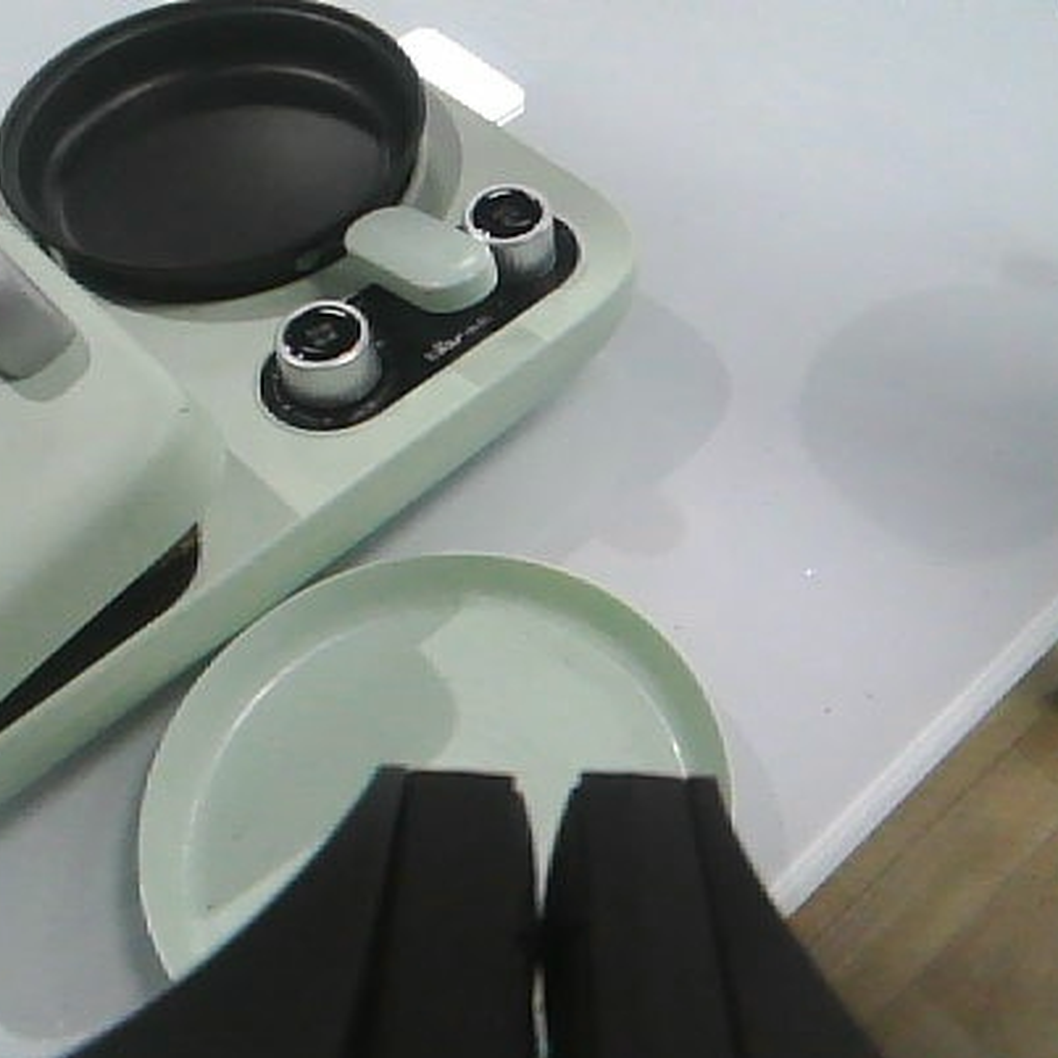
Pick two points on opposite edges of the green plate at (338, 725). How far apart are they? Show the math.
True span ≈ 17.6 cm
Edge pixels: (143, 807), (682, 660)
Span in pixels = √((682 − 143)² + (807 − 660)²) = 559 px
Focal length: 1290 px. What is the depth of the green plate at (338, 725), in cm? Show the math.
Distance from the camera = focal length × true span ÷ span in pixels = 1290 × 17.6 ÷ 559 = 40.6 cm
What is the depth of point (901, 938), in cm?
118.4
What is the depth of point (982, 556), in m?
0.465
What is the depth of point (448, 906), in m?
0.093
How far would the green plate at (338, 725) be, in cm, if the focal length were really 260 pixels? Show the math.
Distance from the camera = focal length × true span ÷ span in pixels = 260 × 17.6 ÷ 559 = 8.2 cm
